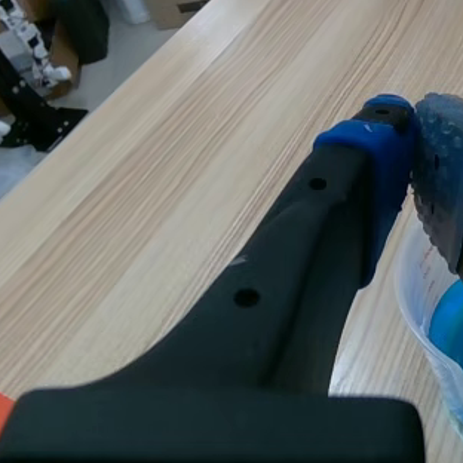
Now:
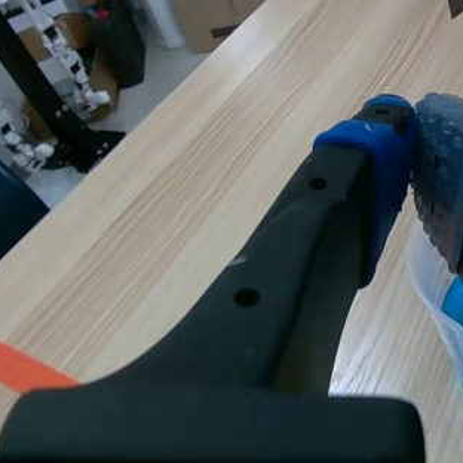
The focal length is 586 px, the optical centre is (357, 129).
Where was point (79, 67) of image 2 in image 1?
[38, 41]
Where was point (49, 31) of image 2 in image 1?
[5, 3]
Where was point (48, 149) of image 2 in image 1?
[4, 127]
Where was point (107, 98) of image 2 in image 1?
[68, 74]
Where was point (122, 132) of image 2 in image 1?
[84, 110]
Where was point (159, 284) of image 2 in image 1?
[115, 291]
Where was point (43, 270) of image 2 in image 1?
out of view
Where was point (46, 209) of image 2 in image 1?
out of view
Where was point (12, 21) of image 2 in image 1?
out of view
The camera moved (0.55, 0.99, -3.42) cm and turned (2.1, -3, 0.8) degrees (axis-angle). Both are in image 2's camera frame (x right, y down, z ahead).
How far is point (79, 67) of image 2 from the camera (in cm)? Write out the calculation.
Same point in image 1: (38, 41)
Lens distortion: small
With the camera's turn undone = (38, 41) rotated by (-2.1, 3, -0.8) degrees = (77, 69)
Disparity in x = 77 - 79 = -2 px, too small to triangulate
Depth: about 197.8 cm
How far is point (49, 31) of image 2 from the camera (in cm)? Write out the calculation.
Same point in image 1: (5, 3)
Lens distortion: small
With the camera's turn undone = (5, 3) rotated by (-2.1, 3, -0.8) degrees = (46, 33)
Disparity in x = 46 - 49 = -3 px, too small to triangulate
Depth: about 190.5 cm
